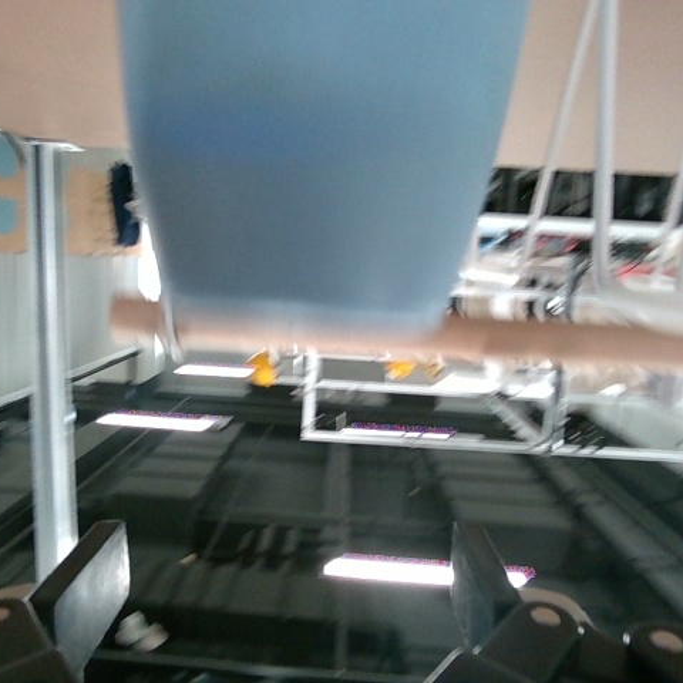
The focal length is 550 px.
The side-to-side move that centers the gripper on the wooden rod is 8.9 centimeters right.
The separation between the fingertips and the cup measures 11.3 centimeters.
